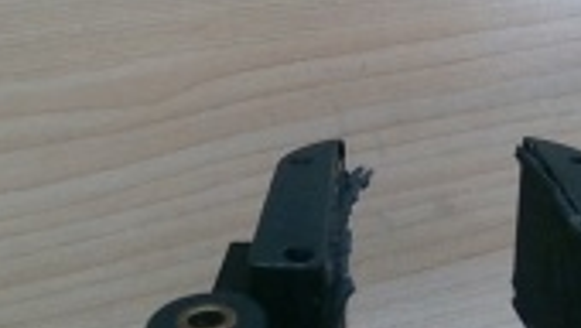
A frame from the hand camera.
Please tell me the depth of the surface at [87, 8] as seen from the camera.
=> 242 millimeters, roughly.
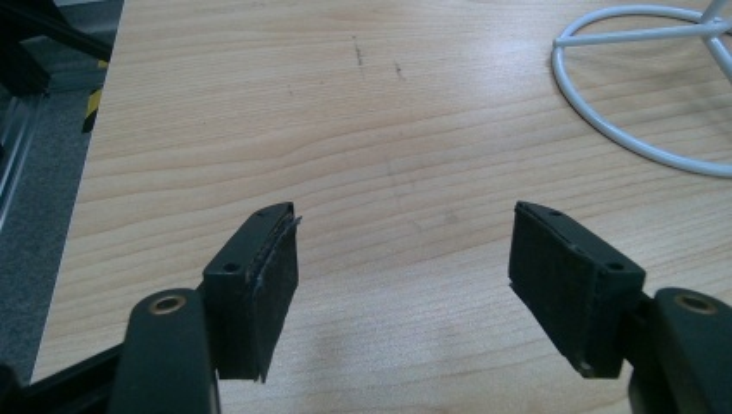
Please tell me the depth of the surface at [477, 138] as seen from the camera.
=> 189 millimeters, roughly.
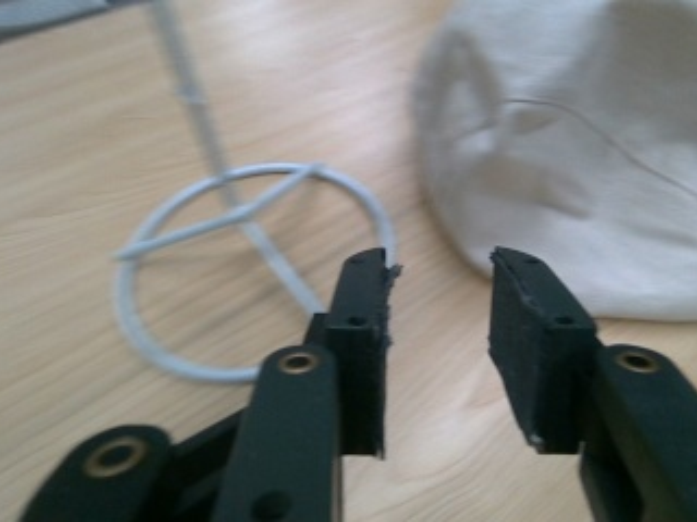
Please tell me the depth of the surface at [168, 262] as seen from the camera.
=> 251 millimeters, roughly.
